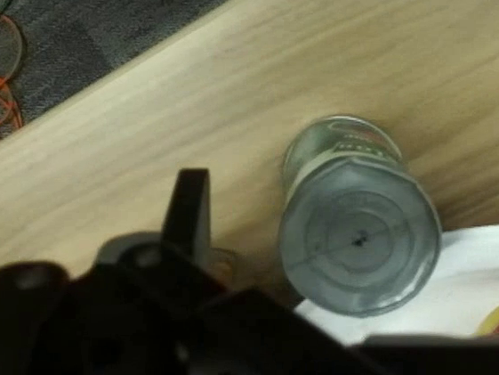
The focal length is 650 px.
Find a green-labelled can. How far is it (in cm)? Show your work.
Position in the image: (361, 230)
Opposite edges: (284, 212), (437, 219)
Span in pixels = √((437 − 284)² + (219 − 212)²) = 153 px
True span ≈ 4.2 cm
Depth = focal length × true span ÷ span in pixels = 650 × 4.2 ÷ 153 = 17.8 cm
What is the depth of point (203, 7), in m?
1.286
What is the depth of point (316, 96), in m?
0.235
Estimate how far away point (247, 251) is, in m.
0.247
